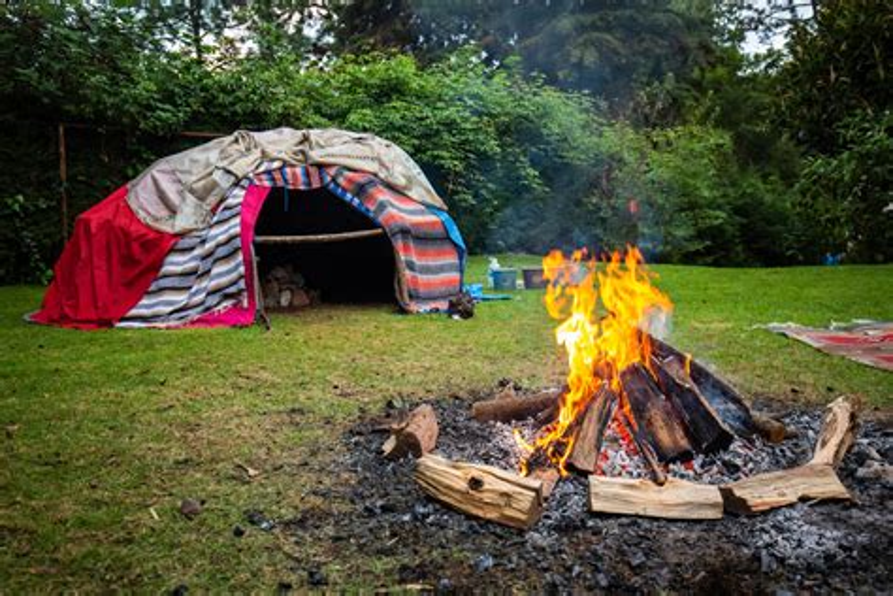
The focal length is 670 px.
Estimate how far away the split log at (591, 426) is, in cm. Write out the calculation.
Endpoints: (604, 388), (581, 473)
Physical size ≈ 40.0 cm
Apparent size = √((604 - 581)² + (473 - 388)²) = 88 px
Depth = focal length · physical size / apparent size = 670 · 40.0 / 88 = 304.5 cm
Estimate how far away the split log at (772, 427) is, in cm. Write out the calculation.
Endpoints: (752, 416), (787, 434)
Physical size ≈ 19.6 cm
Apparent size = √((787 - 752)² + (434 - 416)²) = 39 px
Depth = focal length · physical size / apparent size = 670 · 19.6 / 39 = 336.7 cm
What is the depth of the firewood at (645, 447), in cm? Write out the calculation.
Endpoints: (617, 413), (666, 482)
Physical size ≈ 38.2 cm
Apparent size = √((666 - 617)² + (482 - 413)²) = 85 px
Depth = focal length · physical size / apparent size = 670 · 38.2 / 85 = 301.1 cm
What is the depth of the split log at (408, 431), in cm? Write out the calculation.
Endpoints: (384, 456), (435, 411)
Physical size ≈ 33.4 cm
Apparent size = √((435 - 384)² + (456 - 411)²) = 68 px
Depth = focal length · physical size / apparent size = 670 · 33.4 / 68 = 329.1 cm
